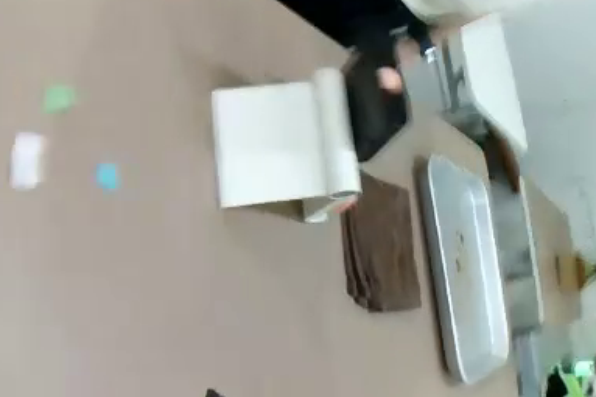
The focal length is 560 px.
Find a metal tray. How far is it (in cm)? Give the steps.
Position in the image: (459, 229)
Opposite edges: (448, 161), (482, 376)
Span in the image = sqrt((482 - 448)**2 + (376 - 161)**2) = 218 px
Physical span ~ 36.5 cm
Distance = focal length * physical span / span in the image = 560 * 36.5 / 218 = 93.8 cm
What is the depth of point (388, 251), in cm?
68.8
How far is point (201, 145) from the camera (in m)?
0.43
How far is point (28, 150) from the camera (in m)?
0.29
